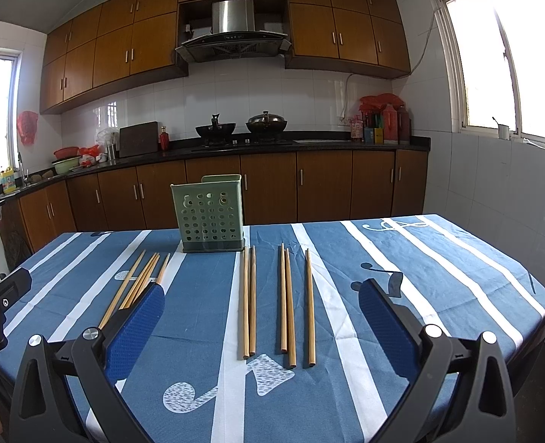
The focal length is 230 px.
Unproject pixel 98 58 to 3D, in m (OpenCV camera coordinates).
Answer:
(-1.511, -1.433, 1.239)

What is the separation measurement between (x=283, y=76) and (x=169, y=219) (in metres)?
1.594

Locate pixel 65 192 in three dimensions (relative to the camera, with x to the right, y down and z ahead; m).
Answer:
(-1.758, -0.234, 1.403)

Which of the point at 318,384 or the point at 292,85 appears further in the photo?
the point at 292,85

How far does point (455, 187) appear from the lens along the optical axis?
136.2 cm

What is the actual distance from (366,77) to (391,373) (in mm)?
2484

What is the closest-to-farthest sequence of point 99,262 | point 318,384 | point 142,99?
point 318,384 < point 99,262 < point 142,99

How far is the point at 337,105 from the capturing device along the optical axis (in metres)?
1.980

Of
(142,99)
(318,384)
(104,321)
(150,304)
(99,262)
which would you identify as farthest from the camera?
(142,99)

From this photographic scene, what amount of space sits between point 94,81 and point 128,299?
2140mm

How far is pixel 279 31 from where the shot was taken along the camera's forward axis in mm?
1675

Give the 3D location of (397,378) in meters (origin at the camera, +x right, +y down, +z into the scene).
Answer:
(0.137, 0.169, 0.183)

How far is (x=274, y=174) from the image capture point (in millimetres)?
1589

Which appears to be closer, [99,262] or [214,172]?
[99,262]

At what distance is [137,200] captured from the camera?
5.057ft

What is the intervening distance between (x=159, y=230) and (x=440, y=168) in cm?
196.9

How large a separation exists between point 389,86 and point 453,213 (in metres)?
1.453

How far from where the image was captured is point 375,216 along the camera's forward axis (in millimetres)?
1775

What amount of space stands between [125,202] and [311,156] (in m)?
1.422

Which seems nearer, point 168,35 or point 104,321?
point 104,321

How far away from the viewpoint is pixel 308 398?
7.01 inches

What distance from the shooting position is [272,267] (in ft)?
1.347

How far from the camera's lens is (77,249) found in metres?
0.454
